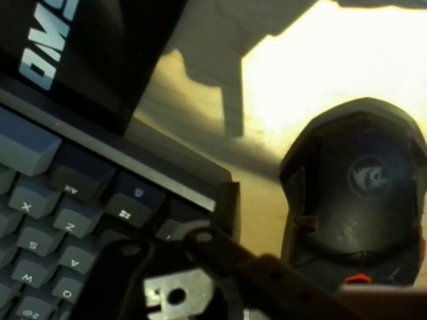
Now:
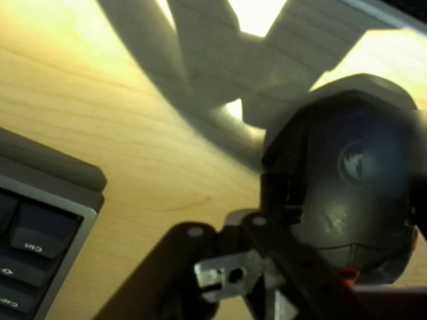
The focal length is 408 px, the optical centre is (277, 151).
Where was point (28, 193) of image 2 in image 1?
[175, 190]
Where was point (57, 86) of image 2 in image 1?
[212, 96]
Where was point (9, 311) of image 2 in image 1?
hidden
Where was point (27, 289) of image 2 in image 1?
hidden
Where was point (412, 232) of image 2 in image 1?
moved
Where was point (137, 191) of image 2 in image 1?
[255, 197]
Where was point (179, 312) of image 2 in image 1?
on the gripper
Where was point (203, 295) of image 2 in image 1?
on the gripper
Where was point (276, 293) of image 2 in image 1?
on the gripper
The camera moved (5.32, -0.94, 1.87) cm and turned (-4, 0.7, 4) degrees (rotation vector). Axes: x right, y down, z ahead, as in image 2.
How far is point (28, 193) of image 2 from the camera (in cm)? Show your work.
In image 1: (175, 190)
Lens distortion: small
Corrected for the turn = (175, 190) rotated by (4, -0.7, -4) degrees = (172, 169)
Parallax in x = 172 - 28 = 144 px
Pixels from centre = 172 - 277 = -105 px
Depth = (focal length * move right - pixels from centre * move ahead) / parallax = (408 * 5.32 - (-105) * 1.87) / 144 = (2170.56 - (-196.35)) / 144 = 2366.91 / 144 = 16.4 cm
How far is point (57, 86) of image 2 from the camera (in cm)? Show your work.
In image 1: (212, 96)
Lens distortion: small
Corrected for the turn = (212, 96) rotated by (4, -0.7, -4) degrees = (201, 71)
Parallax in x = 201 - 57 = 144 px
Pixels from centre = 201 - 277 = -76 px
Depth = (focal length * move right - pixels from centre * move ahead) / parallax = (408 * 5.32 - (-76) * 1.87) / 144 = (2170.56 - (-142.12)) / 144 = 2312.68 / 144 = 16.1 cm
